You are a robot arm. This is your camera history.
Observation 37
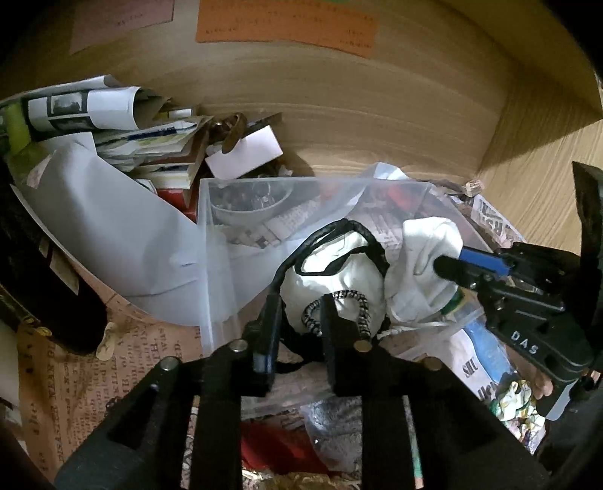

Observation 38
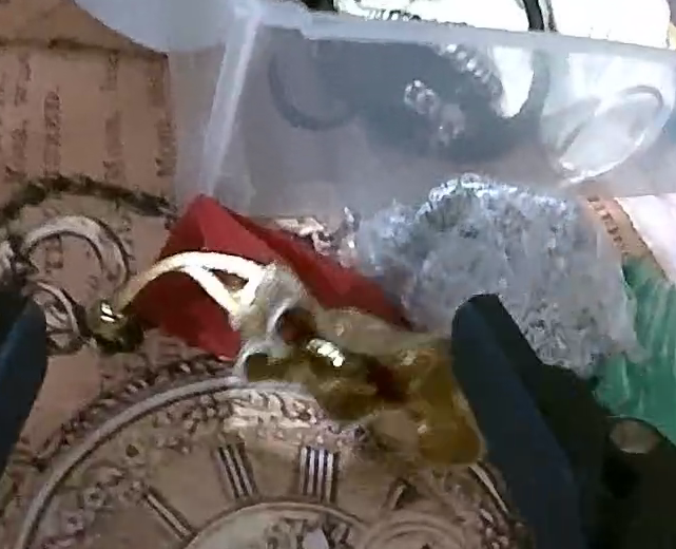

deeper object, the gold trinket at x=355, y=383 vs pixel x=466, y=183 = pixel x=466, y=183
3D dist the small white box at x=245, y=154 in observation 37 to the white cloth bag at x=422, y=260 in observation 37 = 184 mm
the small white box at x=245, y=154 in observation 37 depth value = 208 mm
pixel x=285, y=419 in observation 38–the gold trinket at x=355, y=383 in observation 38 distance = 36 mm
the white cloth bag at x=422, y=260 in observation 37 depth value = 161 mm
